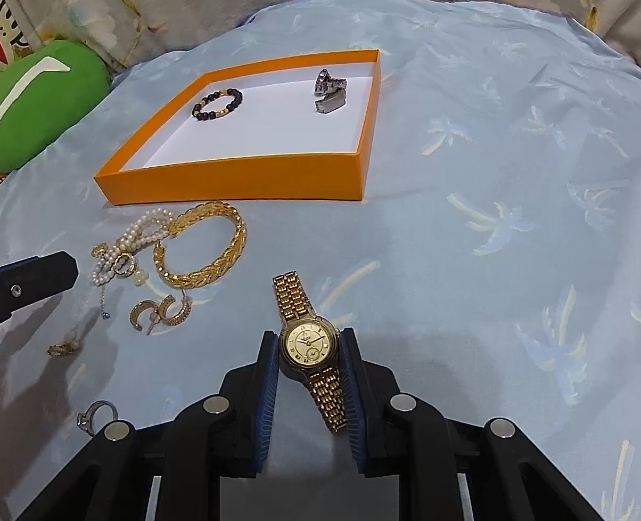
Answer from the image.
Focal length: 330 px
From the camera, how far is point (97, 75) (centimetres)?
It's roughly 48.3 centimetres from the lens.
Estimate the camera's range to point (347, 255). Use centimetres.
Roughly 16.0 centimetres.
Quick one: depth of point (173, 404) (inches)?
Close to 4.9 inches.
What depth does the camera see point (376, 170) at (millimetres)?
The depth is 200 millimetres.
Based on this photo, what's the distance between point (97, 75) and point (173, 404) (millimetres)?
Approximately 691 millimetres.
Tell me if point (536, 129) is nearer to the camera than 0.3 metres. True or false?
True
